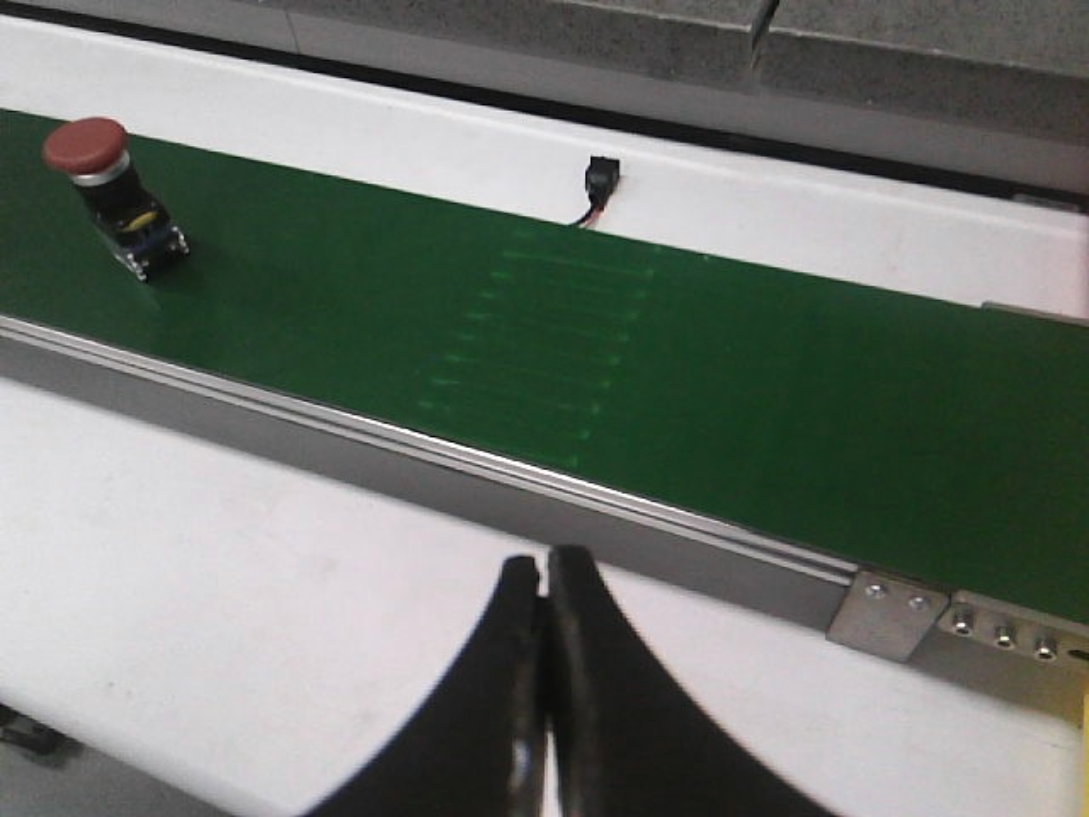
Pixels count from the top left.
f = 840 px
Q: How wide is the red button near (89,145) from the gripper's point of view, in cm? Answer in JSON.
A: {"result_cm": 4}
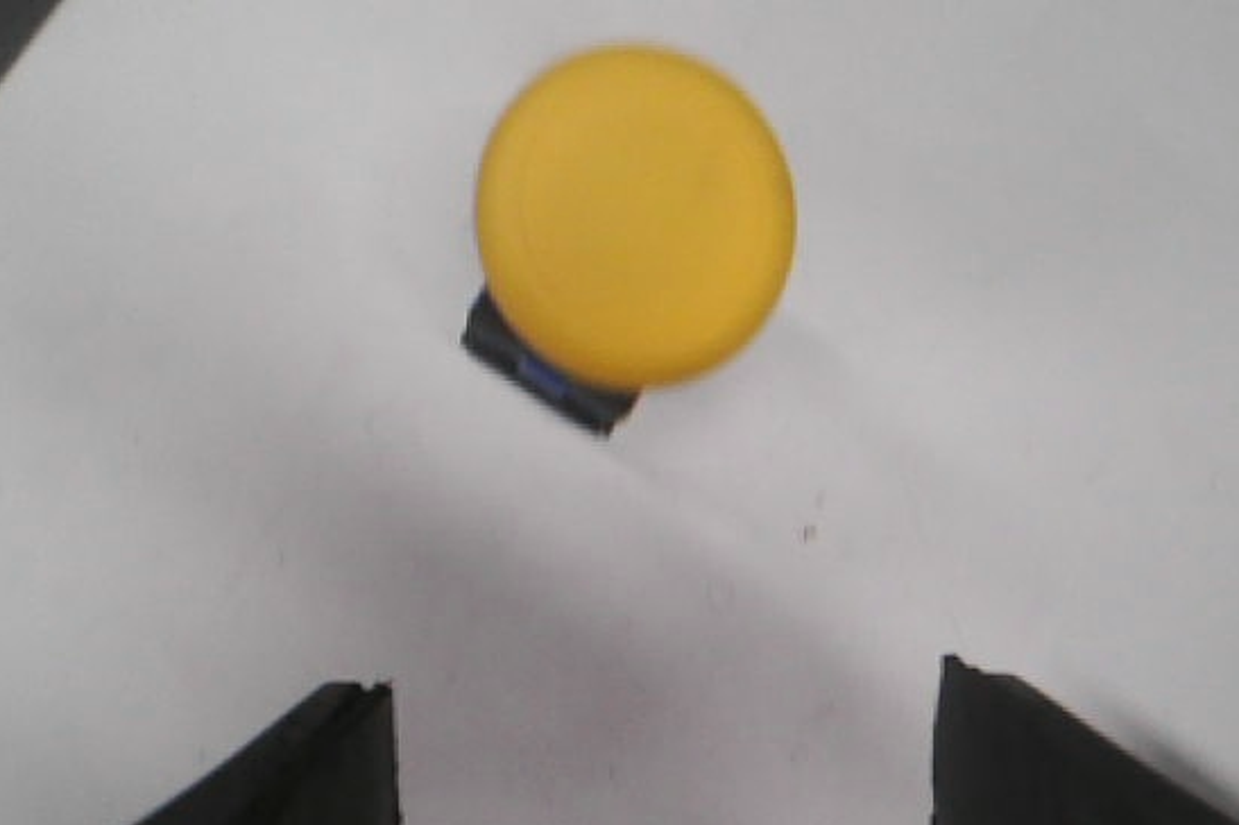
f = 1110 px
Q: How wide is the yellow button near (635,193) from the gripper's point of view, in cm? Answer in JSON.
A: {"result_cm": 4}
